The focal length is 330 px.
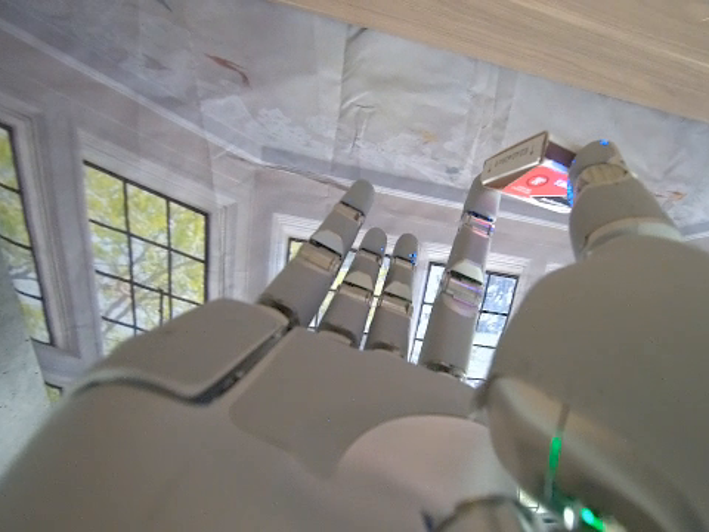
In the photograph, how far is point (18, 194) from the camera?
0.548 m

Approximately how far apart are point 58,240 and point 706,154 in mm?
1094

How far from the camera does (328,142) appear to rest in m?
0.498

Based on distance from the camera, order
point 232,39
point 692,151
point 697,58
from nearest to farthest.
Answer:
point 697,58 → point 232,39 → point 692,151

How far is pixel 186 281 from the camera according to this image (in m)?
0.555

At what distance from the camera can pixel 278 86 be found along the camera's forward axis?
482 millimetres

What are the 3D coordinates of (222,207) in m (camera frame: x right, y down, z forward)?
(-0.186, -0.078, 0.520)

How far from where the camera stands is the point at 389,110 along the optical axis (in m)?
0.489

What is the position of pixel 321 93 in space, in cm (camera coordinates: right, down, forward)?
(-4.2, -22.4, 48.5)

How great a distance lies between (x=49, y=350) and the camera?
0.611 metres

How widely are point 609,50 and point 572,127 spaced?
15.2cm

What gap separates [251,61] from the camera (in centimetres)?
47.5

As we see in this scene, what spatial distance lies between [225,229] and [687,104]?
736mm

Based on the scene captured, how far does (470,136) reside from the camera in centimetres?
49.6

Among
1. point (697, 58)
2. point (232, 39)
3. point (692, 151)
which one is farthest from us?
point (692, 151)

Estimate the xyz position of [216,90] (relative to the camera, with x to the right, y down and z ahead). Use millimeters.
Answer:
(-177, -214, 481)

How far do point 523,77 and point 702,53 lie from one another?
0.214 meters

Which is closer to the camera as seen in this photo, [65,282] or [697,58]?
[697,58]

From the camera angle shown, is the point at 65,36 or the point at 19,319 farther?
the point at 19,319

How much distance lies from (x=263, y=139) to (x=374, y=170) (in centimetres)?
15.9

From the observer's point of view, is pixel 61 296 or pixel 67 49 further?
pixel 61 296

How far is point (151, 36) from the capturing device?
47.2 cm

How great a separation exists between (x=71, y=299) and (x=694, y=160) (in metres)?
1.085
